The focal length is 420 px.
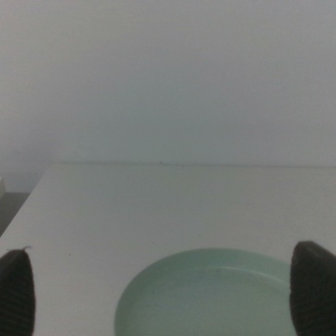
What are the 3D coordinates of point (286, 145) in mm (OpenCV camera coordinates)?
(174, -34, 633)

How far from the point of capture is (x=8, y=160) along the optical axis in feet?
2.15

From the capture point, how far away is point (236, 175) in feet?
2.02

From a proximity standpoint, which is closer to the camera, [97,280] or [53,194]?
[97,280]

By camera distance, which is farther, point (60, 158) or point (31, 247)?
point (60, 158)

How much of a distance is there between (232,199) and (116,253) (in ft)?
0.60

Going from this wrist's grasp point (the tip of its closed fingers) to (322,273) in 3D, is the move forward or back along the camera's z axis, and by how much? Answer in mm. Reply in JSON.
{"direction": "back", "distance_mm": 18}

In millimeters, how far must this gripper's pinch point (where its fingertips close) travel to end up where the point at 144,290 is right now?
277

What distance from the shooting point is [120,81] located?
596mm

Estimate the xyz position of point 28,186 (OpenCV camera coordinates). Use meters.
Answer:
(-0.225, 0.029, 0.673)

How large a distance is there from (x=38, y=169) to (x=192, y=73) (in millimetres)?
282

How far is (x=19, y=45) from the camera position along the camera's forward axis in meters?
0.58

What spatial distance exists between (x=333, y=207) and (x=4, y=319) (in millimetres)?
502

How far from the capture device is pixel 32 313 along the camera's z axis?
11.6 centimetres

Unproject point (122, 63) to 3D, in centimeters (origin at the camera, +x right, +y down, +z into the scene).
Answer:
(-6.4, -14.5, 58.5)

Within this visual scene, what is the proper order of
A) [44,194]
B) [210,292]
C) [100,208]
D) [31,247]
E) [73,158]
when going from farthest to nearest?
1. [73,158]
2. [44,194]
3. [100,208]
4. [31,247]
5. [210,292]

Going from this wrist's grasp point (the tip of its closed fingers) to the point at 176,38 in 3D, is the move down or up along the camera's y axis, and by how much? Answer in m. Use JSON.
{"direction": "up", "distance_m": 0.205}

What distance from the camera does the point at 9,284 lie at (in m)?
0.10

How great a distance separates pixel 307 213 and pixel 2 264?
1.542 feet

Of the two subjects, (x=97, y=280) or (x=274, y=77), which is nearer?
(x=97, y=280)

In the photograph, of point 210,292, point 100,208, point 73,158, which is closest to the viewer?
point 210,292

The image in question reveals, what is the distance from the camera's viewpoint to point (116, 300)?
14.87 inches

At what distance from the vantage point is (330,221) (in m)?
0.51

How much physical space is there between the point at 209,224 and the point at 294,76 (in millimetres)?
247

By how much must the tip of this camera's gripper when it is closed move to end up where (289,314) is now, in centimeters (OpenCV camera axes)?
(10.4, 9.3, 24.6)

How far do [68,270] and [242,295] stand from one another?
0.552 ft

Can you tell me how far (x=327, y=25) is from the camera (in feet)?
1.84
